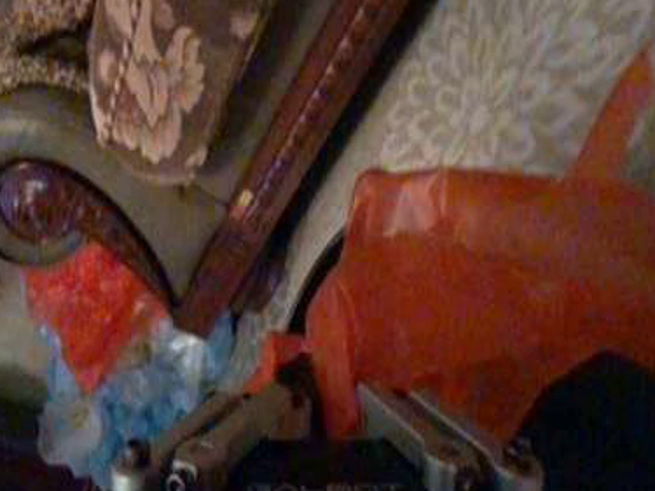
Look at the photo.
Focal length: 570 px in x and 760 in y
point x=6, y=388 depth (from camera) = 223.6 centimeters
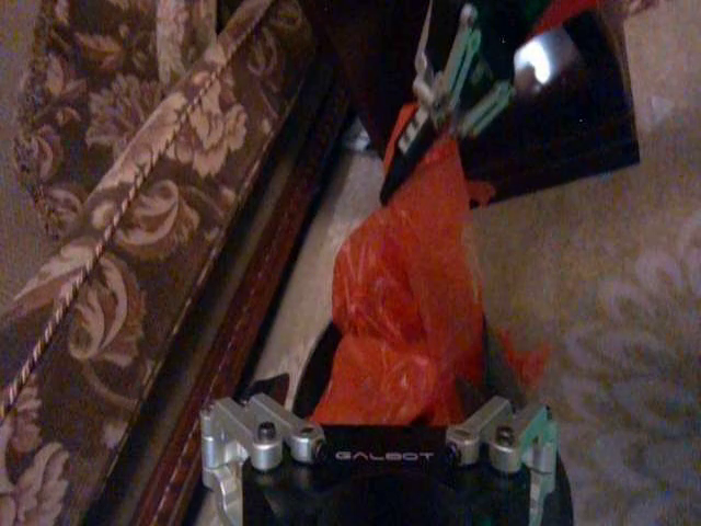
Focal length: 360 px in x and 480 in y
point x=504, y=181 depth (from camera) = 70.0 centimeters
